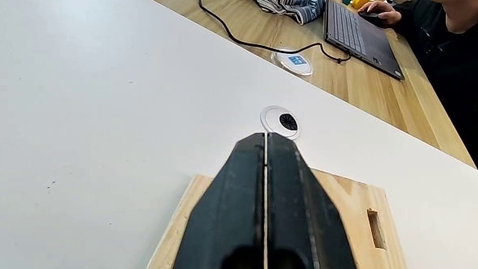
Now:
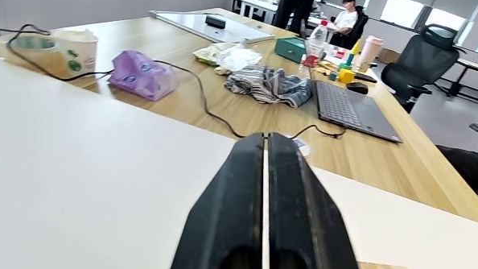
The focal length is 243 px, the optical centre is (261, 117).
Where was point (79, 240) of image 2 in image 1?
[44, 108]
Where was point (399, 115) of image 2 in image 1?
[406, 53]
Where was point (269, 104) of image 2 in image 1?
[274, 14]
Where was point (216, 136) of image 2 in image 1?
[212, 35]
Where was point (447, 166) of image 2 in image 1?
[440, 109]
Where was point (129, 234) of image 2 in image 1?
[104, 112]
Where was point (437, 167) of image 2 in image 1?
[431, 108]
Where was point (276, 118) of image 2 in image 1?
[279, 31]
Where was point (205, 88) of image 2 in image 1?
out of view
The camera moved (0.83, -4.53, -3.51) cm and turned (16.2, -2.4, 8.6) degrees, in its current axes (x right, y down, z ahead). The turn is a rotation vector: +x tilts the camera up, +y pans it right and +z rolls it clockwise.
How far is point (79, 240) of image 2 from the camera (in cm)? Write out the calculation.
Match in image 1: (44, 108)
Lens distortion: small
Without the rotation = (44, 108) rotated by (-16.2, 2.4, -8.6) degrees = (58, 210)
Parallax in y = 210 − 240 = -30 px
Pixels from centre = 210 − 117 = 93 px
Depth = (focal length × move down − pixels from centre × move ahead) ÷ parallax = (243 × (-4.53) − 93 × (-3.51)) ÷ (-30) = (-1100.79 − (-326.43)) ÷ (-30) = -774.36 ÷ (-30) = 25.8 cm
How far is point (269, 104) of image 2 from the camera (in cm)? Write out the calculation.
Match in image 1: (274, 14)
Lens distortion: small
Without the rotation = (274, 14) rotated by (-16.2, 2.4, -8.6) degrees = (273, 86)
Parallax in y = 86 − 104 = -18 px
Pixels from centre = 86 − 117 = -31 px
Depth = (focal length × move down − pixels from centre × move ahead) ÷ parallax = (243 × (-4.53) − (-31) × (-3.51)) ÷ (-18) = (-1100.79 − 108.81) ÷ (-18) = -1209.6 ÷ (-18) = 67.2 cm
